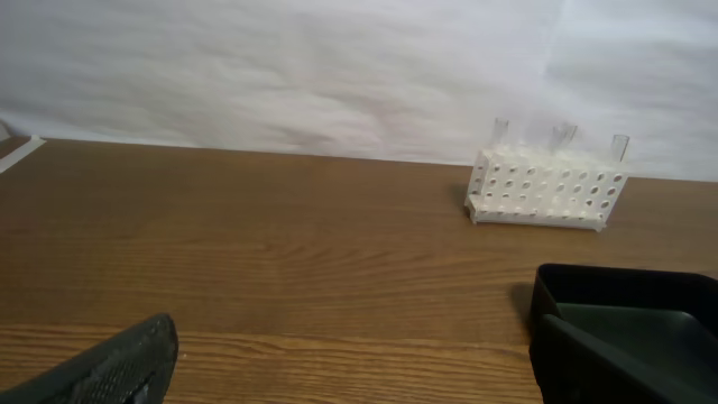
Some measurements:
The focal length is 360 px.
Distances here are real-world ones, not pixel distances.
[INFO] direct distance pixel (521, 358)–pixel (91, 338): 35.1 centimeters
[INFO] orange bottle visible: No
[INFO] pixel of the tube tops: (502, 128)
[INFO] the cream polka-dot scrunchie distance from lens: No cream polka-dot scrunchie in this image
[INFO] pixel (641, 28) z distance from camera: 53.4 centimeters
